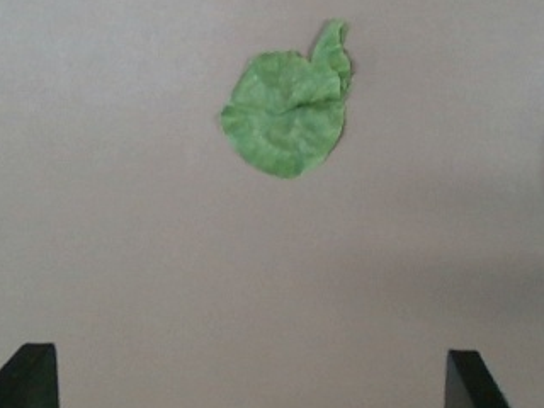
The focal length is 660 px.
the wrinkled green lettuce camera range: 22.9 inches.
